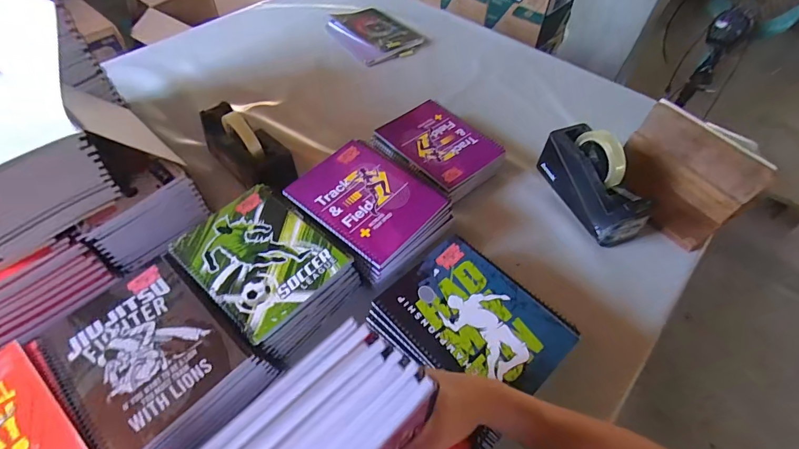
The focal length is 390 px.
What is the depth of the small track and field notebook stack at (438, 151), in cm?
71.8
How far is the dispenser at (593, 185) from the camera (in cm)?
65.8
